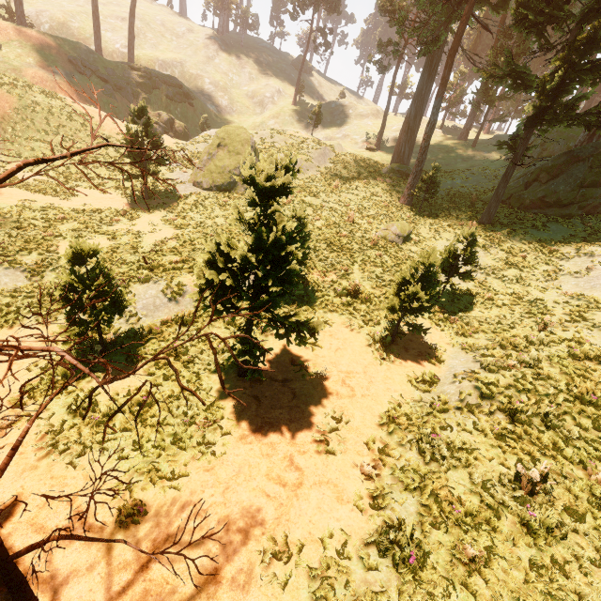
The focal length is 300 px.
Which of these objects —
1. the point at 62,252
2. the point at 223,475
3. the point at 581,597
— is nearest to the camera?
the point at 581,597

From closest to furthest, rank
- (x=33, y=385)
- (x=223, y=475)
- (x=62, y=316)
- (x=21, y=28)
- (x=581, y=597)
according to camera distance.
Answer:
(x=581, y=597) → (x=223, y=475) → (x=33, y=385) → (x=62, y=316) → (x=21, y=28)

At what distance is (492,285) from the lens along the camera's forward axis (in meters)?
15.0

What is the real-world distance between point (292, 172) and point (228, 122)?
168ft

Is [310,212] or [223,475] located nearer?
[223,475]

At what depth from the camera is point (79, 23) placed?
48688 mm

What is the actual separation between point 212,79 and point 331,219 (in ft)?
165

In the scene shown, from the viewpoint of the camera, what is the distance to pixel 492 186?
29.1 metres

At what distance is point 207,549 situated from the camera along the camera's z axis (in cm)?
528

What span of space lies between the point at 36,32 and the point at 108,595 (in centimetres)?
5178

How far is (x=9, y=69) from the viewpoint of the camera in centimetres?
2919

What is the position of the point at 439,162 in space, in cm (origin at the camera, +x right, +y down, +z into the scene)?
(1621, -1599, 3494)

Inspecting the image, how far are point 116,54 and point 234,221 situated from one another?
209ft

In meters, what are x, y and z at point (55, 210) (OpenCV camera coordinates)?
(-13.74, -5.04, 16.88)

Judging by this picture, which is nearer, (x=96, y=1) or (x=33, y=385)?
(x=33, y=385)

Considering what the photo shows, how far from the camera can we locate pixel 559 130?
28547 millimetres

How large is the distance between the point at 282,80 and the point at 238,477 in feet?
248

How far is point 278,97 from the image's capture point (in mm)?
55500

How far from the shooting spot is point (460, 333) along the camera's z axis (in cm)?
1195

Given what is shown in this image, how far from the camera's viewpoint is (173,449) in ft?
22.3

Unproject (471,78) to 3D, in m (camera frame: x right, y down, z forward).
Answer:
(35.57, -46.10, 62.38)

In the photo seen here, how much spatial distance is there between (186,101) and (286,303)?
150 feet

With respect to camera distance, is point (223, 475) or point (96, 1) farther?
point (96, 1)
